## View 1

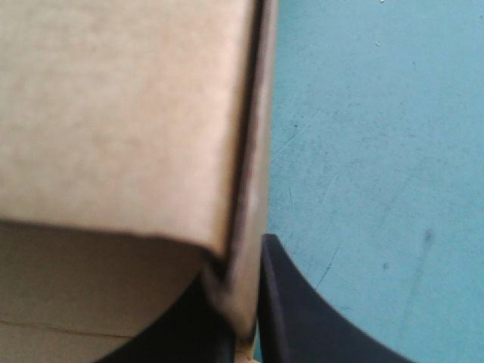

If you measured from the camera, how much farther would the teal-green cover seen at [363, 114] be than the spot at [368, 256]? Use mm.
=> About 45 millimeters.
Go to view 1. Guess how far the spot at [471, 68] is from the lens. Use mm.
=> About 316 millimeters.
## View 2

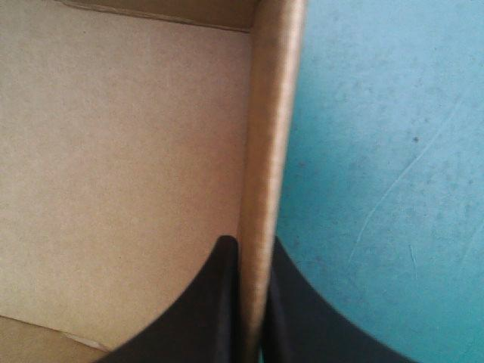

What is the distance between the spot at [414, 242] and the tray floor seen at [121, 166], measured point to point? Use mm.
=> About 145 millimeters.
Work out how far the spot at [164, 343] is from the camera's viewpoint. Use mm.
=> About 65 millimeters.
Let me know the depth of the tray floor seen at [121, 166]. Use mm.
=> About 183 millimeters.
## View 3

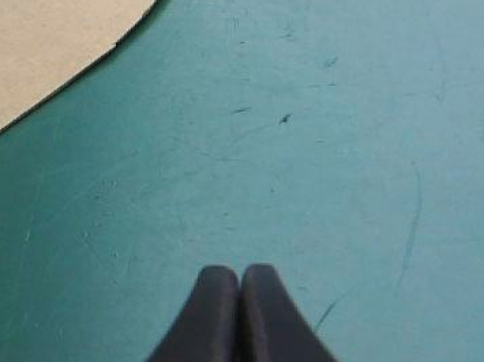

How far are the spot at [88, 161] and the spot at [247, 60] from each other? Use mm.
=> About 79 millimeters.
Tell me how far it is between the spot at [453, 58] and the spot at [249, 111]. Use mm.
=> About 88 millimeters.
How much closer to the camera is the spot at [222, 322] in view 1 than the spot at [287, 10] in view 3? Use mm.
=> 219 millimeters.
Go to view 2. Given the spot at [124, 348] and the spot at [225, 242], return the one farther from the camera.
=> The spot at [225, 242].
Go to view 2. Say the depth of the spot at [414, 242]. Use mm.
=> About 179 millimeters.
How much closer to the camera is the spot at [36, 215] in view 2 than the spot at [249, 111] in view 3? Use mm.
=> 78 millimeters.
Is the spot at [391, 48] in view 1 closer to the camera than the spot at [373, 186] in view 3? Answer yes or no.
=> No.
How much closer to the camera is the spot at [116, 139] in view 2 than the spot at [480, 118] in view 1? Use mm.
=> 115 millimeters.
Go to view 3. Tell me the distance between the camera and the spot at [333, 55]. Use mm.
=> About 282 millimeters.
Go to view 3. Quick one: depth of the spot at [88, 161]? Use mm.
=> About 264 millimeters.
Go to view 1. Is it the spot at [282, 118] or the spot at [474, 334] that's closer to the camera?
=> The spot at [474, 334].
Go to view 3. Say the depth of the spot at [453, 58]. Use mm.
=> About 279 millimeters.
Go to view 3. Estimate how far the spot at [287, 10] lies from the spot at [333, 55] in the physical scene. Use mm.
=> About 31 millimeters.
